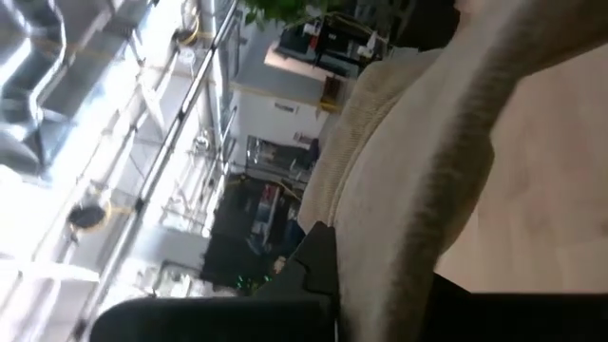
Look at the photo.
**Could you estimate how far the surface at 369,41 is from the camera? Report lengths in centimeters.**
481 centimetres

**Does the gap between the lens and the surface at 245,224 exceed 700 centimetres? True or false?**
False

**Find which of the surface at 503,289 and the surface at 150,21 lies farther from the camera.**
The surface at 150,21

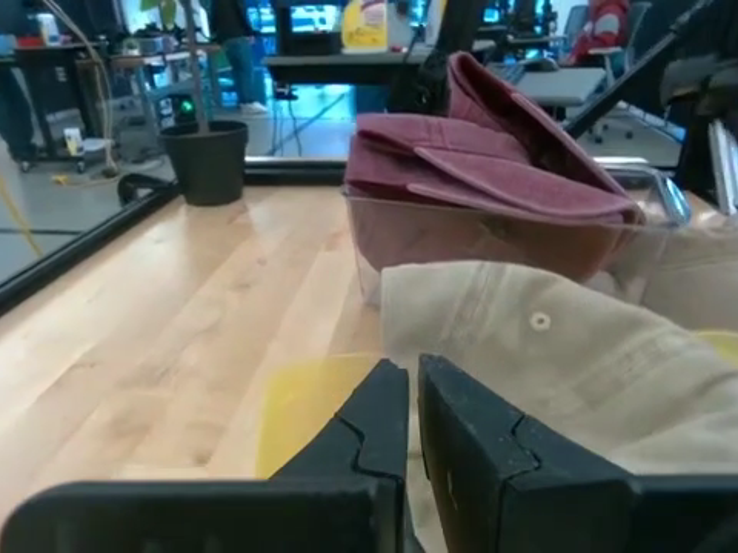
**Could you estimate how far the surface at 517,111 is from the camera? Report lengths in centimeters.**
37 centimetres

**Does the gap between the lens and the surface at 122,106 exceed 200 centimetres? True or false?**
True

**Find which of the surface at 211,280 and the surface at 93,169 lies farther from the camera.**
The surface at 93,169

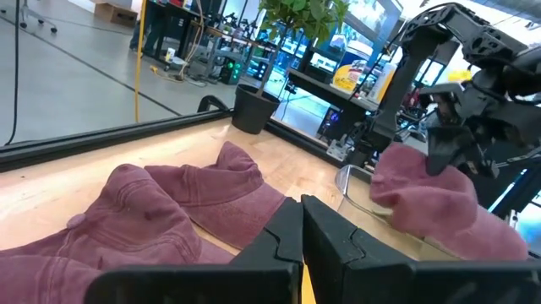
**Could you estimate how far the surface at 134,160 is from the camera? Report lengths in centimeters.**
41 centimetres

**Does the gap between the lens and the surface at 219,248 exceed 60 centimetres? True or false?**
False

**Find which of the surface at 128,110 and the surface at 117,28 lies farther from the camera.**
The surface at 117,28

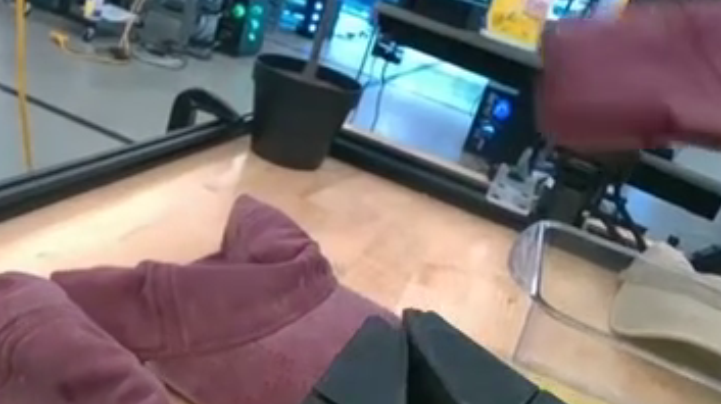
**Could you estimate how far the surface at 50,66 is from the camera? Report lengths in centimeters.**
378 centimetres

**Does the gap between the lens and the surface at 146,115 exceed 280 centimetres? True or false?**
True

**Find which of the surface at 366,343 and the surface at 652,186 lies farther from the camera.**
The surface at 652,186

